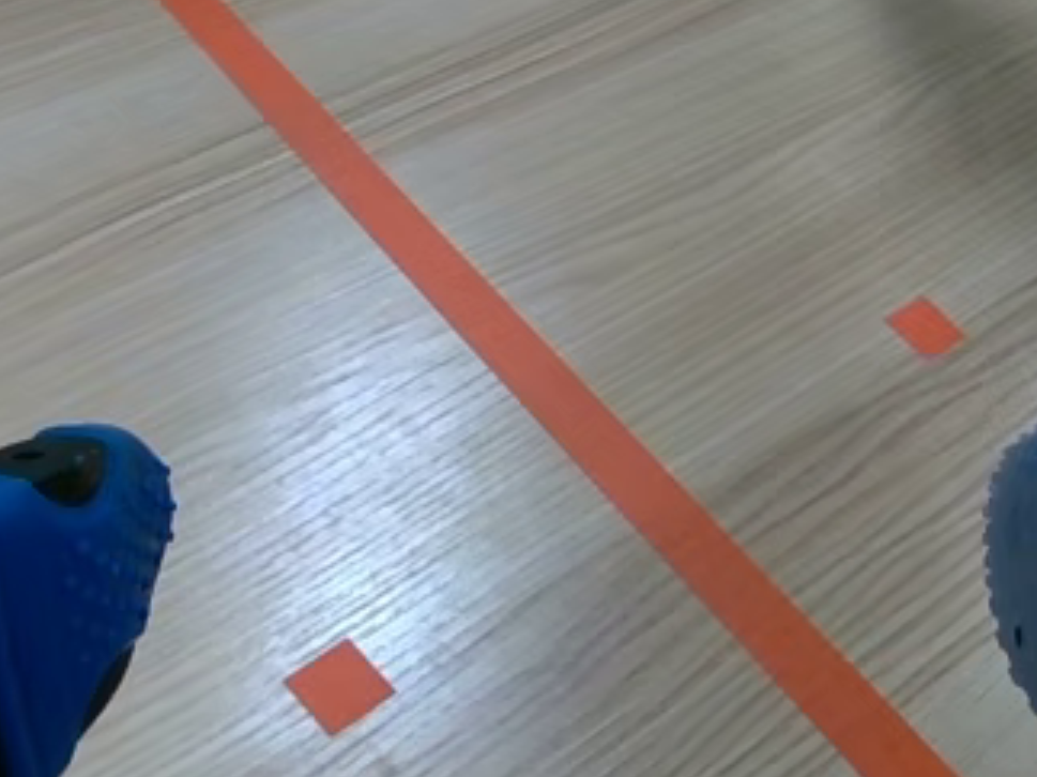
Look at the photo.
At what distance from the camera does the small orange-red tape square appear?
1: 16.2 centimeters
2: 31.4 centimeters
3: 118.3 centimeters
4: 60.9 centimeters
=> 2
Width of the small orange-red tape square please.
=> 2.0 centimeters
